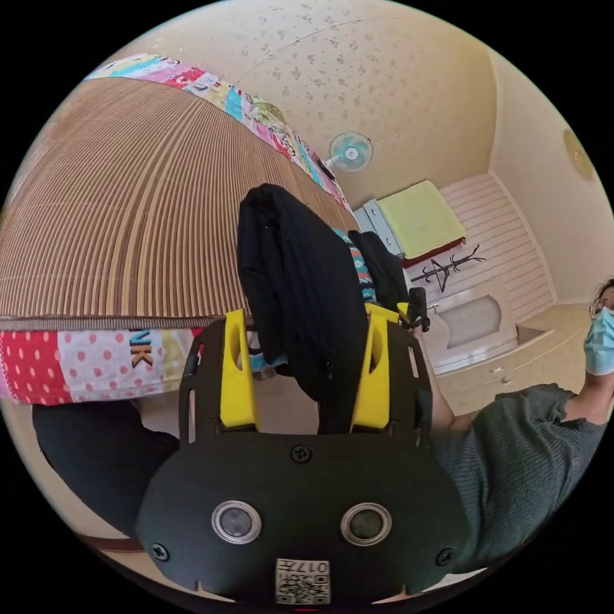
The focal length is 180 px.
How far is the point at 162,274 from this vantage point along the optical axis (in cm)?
23.1

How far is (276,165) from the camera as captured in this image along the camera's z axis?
71.6 cm

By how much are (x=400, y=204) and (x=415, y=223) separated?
368 mm

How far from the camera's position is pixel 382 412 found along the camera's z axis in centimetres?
6.3

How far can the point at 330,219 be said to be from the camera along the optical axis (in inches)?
40.25

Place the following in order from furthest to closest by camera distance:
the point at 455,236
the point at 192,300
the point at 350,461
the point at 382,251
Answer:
the point at 455,236, the point at 382,251, the point at 192,300, the point at 350,461

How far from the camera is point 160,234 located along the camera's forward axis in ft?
0.778

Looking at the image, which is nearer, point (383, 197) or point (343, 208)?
point (343, 208)

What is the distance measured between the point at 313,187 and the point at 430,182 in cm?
226.0

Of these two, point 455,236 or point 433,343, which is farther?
point 433,343

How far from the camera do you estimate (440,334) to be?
234.7cm

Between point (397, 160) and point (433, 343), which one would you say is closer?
point (397, 160)

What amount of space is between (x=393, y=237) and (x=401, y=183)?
0.895 m

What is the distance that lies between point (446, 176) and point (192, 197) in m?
3.428

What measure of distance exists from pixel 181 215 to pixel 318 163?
5.882 feet

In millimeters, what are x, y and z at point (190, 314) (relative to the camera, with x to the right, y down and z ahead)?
(-193, 3, 256)

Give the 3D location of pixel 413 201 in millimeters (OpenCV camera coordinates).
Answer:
(1524, -1625, 2083)

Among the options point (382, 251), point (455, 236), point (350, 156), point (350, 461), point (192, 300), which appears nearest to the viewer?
point (350, 461)

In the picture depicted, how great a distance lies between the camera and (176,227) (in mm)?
267

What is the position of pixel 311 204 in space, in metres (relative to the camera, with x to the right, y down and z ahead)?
(0.014, -0.576, 0.865)

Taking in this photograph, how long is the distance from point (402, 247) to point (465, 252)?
99.7 centimetres

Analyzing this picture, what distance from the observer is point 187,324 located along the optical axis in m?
0.247

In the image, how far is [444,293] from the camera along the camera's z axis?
2255 mm
